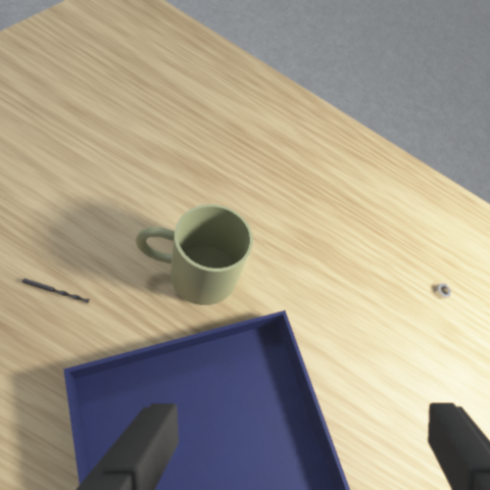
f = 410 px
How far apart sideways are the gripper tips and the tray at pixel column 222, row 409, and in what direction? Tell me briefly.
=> Maybe 79 millimetres left.
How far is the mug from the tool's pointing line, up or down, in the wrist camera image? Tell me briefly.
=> 15 millimetres up.
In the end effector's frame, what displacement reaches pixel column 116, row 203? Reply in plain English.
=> 216 millimetres left, 65 millimetres up and 353 millimetres forward in the gripper frame.
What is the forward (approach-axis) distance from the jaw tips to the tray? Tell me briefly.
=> Approximately 253 millimetres.
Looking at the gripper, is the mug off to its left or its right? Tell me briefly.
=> Looks like left.
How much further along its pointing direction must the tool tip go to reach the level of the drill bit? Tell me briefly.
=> Around 271 millimetres to go.
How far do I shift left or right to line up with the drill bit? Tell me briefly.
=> Something like 247 millimetres left.
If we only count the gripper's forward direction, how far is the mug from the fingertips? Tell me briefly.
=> I'd say 351 millimetres.
